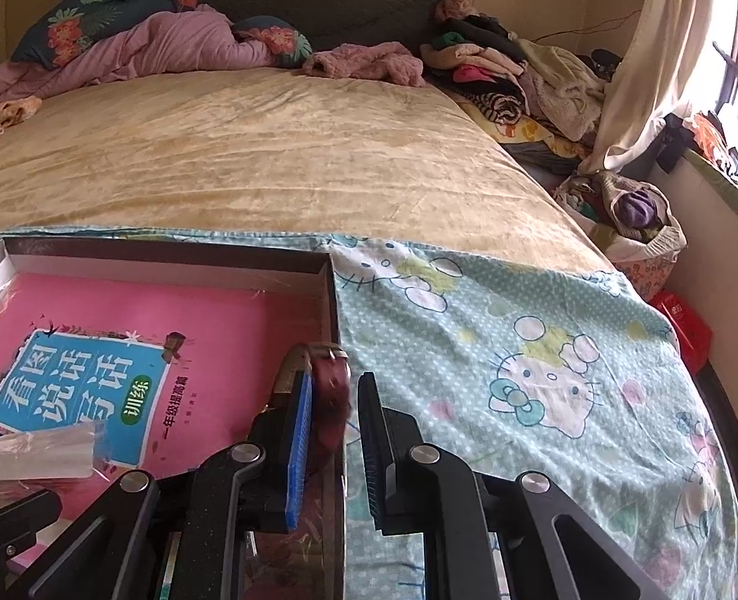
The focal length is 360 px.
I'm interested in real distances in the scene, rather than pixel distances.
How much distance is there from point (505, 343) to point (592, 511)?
0.476 feet

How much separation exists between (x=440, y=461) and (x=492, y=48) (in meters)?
1.581

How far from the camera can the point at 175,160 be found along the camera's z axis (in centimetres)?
41.1

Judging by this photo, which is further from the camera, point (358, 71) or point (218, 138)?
point (358, 71)

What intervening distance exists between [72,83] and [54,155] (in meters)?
0.841

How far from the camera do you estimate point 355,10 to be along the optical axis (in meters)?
1.305

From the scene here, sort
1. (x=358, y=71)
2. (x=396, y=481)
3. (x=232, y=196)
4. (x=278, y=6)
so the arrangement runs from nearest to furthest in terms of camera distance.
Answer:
(x=396, y=481)
(x=232, y=196)
(x=358, y=71)
(x=278, y=6)

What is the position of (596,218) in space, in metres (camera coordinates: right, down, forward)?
(0.836, -0.286, 1.109)

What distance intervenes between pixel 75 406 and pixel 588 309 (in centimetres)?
41.6

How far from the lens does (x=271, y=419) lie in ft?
0.291

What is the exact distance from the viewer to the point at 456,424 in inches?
8.06

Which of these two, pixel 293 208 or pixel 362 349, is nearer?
pixel 362 349

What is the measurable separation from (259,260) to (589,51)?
86.73 inches

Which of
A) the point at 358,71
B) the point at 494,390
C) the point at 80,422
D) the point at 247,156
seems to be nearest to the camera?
the point at 80,422

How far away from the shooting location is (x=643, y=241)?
100.7 centimetres

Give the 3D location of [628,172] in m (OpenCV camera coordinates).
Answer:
(1.147, -0.536, 1.208)

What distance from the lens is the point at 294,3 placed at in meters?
1.235

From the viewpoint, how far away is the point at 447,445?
192 mm

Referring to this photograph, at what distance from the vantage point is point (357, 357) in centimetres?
23.0

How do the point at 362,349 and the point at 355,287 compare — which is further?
the point at 355,287

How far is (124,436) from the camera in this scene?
150mm

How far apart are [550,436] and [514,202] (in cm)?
37.8

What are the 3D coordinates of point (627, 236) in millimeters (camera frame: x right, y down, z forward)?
(917, -215, 1029)
